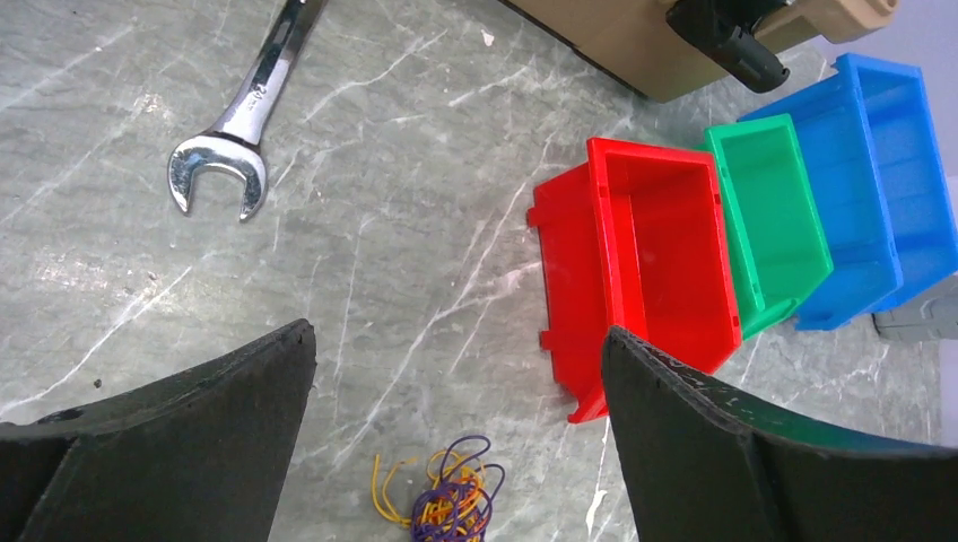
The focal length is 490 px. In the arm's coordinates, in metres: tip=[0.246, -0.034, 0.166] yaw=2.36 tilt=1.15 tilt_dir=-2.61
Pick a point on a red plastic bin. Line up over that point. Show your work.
Red plastic bin: pixel (627, 219)
Going straight down, the gripper lands at: (332, 347)
Offset right in the picture: about 0.234 m
Offset up in the picture: about 0.114 m
Picture right, in the arm's axes = (cos(yaw), sin(yaw)) = (cos(2.36), sin(2.36)) = (-0.710, 0.704)
Picture up, in the arm's axes = (-sin(yaw), cos(yaw)) = (-0.704, -0.710)
Move = offset right * picture right + offset up * picture up = 0.234 * (-0.710, 0.704) + 0.114 * (-0.704, -0.710) = (-0.246, 0.084) m
Goal = tip + move = (0.246, -0.034) + (-0.246, 0.084) = (0.000, 0.050) m
Length of the move = sqrt((-0.246)^2 + 0.084^2) = 0.260 m
Lined up already (within 0.02 m)? 0.260 >= 0.02, so no
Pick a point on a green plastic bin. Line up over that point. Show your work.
Green plastic bin: pixel (780, 256)
Going straight down, the gripper lands at: (332, 347)
Offset right in the picture: about 0.384 m
Offset up in the picture: about 0.093 m
Picture right, in the arm's axes = (cos(yaw), sin(yaw)) = (cos(2.36), sin(2.36)) = (-0.710, 0.704)
Picture up, in the arm's axes = (-sin(yaw), cos(yaw)) = (-0.704, -0.710)
Move = offset right * picture right + offset up * picture up = 0.384 * (-0.710, 0.704) + 0.093 * (-0.704, -0.710) = (-0.338, 0.204) m
Goal = tip + move = (0.246, -0.034) + (-0.338, 0.204) = (-0.092, 0.170) m
Length of the move = sqrt((-0.338)^2 + 0.204^2) = 0.395 m
Lined up already (within 0.02 m)? 0.395 >= 0.02, so no
